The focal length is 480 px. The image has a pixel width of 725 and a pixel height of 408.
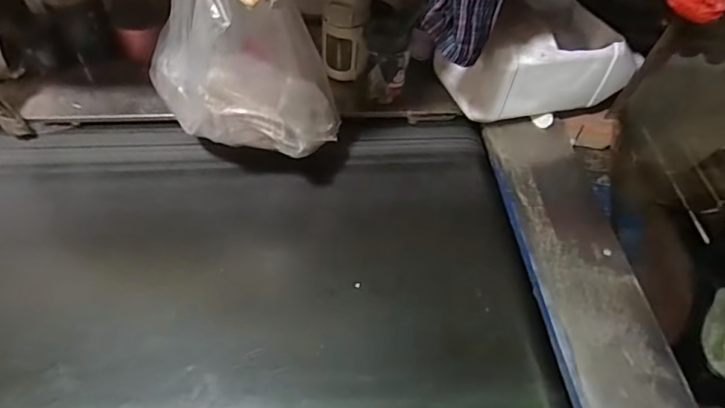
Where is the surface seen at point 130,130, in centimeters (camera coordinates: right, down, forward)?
(-36.2, -11.5, 73.7)

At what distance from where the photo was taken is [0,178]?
68.0cm

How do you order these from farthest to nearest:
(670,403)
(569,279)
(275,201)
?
(275,201) > (569,279) > (670,403)

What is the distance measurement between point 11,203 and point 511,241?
2.307 ft

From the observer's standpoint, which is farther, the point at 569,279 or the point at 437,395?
the point at 569,279

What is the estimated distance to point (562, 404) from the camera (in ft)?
1.775

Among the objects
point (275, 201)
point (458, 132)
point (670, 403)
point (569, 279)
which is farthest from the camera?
point (458, 132)

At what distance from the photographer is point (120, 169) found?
0.709 m

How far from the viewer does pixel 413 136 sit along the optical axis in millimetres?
772

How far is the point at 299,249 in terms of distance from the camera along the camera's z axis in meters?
0.632

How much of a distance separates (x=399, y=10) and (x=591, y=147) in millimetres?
406

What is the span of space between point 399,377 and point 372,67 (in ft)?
1.613

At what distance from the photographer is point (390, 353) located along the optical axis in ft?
1.814

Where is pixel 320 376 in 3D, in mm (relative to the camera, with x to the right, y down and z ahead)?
(-48, 194, 536)

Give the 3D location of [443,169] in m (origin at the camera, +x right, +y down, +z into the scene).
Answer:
(0.122, -0.052, 0.736)

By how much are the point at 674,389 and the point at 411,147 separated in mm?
453

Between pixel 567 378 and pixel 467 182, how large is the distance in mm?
297

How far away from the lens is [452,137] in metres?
0.772

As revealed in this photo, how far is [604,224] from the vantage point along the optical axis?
0.692 meters

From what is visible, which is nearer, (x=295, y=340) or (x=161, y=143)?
(x=295, y=340)

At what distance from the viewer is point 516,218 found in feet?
2.198

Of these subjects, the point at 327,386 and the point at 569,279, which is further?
the point at 569,279

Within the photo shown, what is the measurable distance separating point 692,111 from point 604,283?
0.263m
